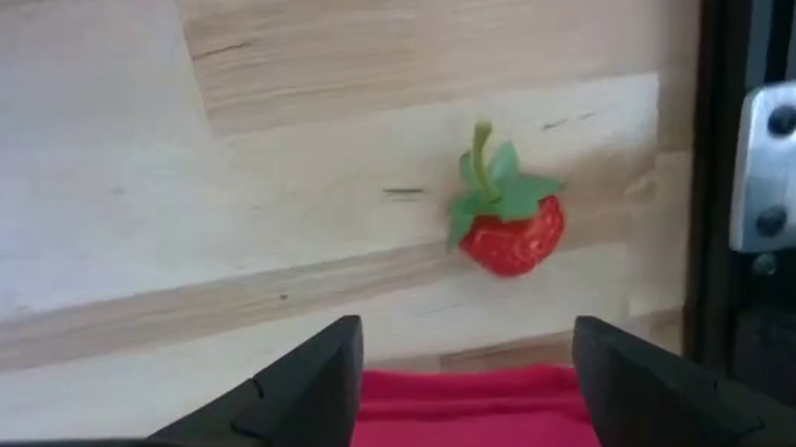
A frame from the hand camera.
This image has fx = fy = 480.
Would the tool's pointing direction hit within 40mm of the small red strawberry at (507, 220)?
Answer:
yes
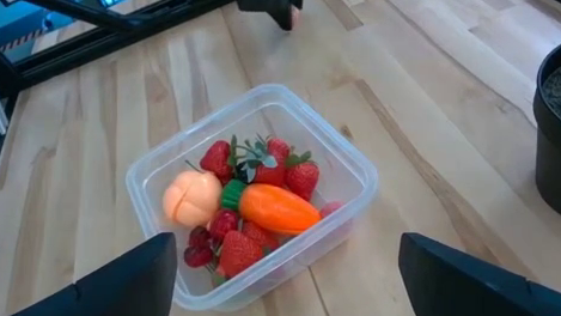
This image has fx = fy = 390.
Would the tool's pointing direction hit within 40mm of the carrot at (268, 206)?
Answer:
no
